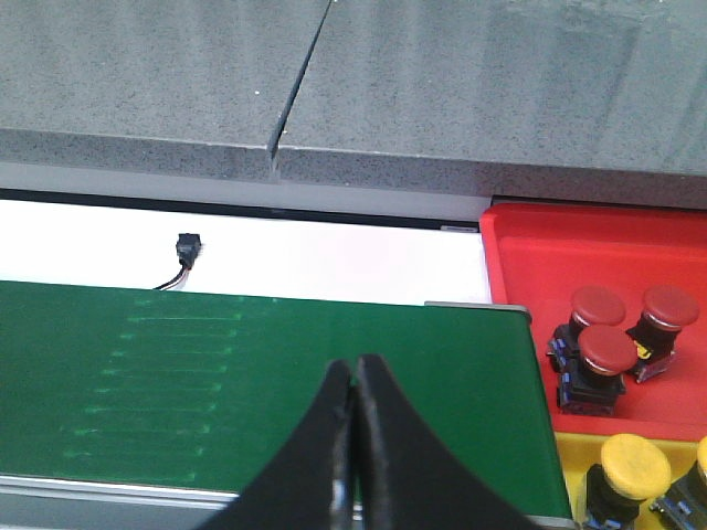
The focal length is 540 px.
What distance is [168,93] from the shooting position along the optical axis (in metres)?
0.593

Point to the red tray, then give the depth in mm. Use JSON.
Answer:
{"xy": [529, 254], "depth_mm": 552}

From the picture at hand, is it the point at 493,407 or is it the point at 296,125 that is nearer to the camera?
the point at 493,407

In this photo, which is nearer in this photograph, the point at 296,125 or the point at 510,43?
the point at 296,125

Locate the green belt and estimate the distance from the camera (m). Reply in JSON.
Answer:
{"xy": [221, 375], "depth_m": 0.359}

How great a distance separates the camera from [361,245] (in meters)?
0.558

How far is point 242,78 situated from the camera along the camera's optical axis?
2.042ft

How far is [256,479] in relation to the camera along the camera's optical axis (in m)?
0.071

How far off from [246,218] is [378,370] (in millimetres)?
501

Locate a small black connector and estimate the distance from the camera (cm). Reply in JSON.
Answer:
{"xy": [189, 244], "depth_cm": 53.6}

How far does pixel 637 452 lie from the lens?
0.316 m

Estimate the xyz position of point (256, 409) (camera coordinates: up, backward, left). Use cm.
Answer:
(-9.8, -34.1, 5.8)

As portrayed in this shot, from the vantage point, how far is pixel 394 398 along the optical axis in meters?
0.093

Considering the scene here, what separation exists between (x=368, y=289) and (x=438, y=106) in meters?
0.220

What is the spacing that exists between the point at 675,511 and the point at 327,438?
0.360 metres

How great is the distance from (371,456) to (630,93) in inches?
25.78

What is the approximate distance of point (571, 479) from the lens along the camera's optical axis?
37.9cm

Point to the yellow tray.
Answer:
(569, 463)

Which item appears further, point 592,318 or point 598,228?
point 598,228

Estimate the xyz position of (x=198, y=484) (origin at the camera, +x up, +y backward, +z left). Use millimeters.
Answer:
(-130, -306, 85)

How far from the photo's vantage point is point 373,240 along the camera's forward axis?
1.852 ft
